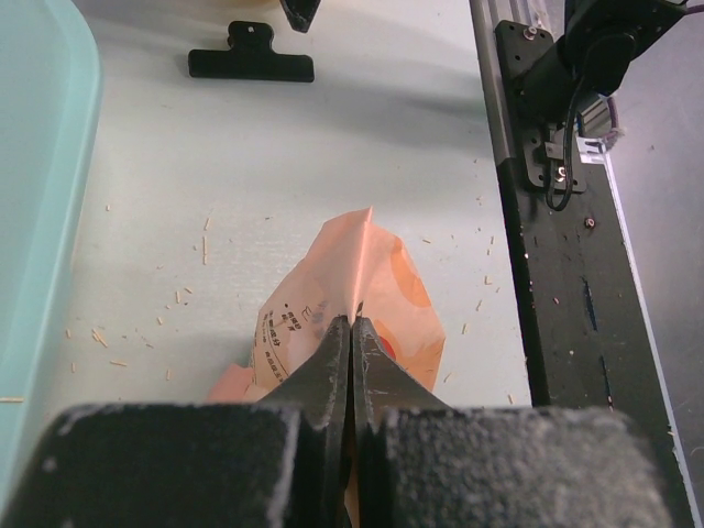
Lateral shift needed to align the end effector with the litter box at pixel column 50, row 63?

0.142 meters left

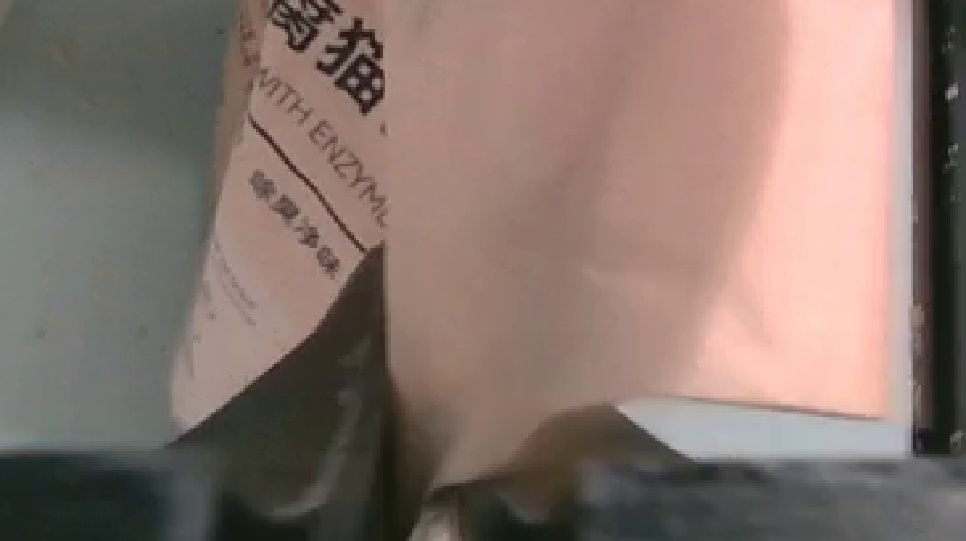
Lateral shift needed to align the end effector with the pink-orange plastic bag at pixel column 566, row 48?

0.014 meters right

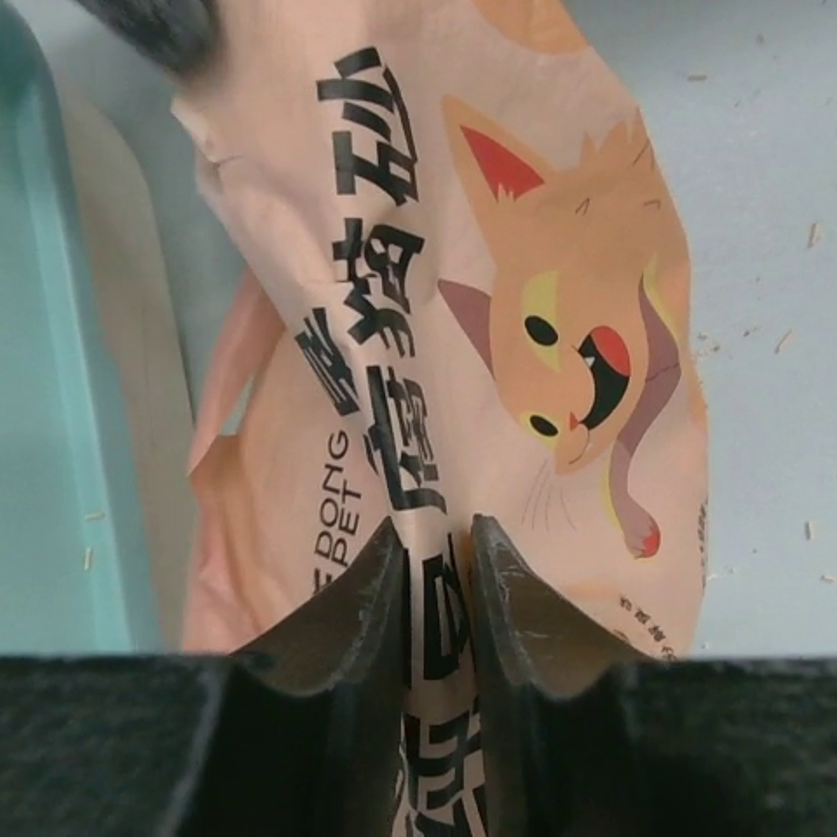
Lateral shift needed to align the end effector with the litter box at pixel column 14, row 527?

0.141 meters left

